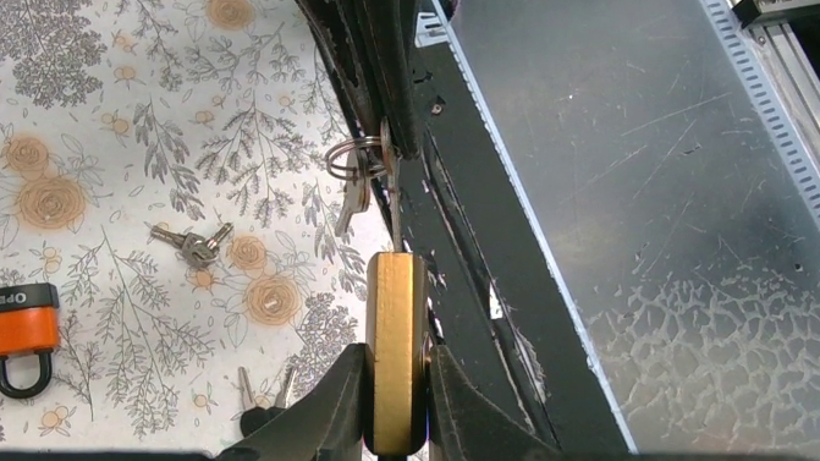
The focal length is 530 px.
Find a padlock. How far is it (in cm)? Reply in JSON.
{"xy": [12, 309], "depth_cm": 33.3}
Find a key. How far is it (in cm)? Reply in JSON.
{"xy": [358, 185], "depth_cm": 16.2}
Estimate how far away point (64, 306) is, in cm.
36.3
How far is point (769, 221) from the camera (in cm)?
55.8
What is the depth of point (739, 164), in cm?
56.8
